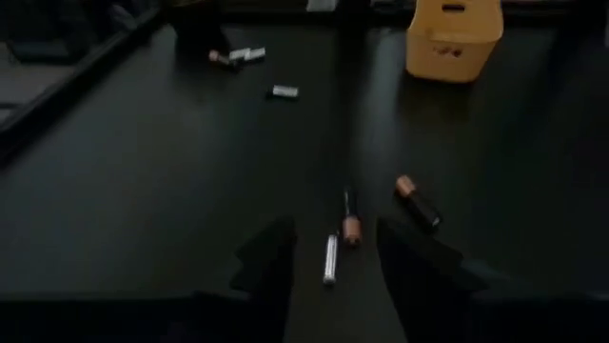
### Would you say the batteries at column 344, row 229 is left or right of the gripper? Answer in a sentence.
The batteries at column 344, row 229 is positioned to the gripper's right.

### how far is the batteries at column 344, row 229 in front of gripper along the direction its pointing
[centimeters] Answer in a sentence.
Along the tool axis, the batteries at column 344, row 229 sits beyond the tool tip by 11.4 centimetres.

### Looking through the gripper camera, what's the vertical distance between the gripper's aim line and the batteries at column 344, row 229? [centimeters] Answer in a sentence.
The up/down move of the end effector in its own frame that lines it up with the batteries at column 344, row 229 is 6.7 centimetres down.

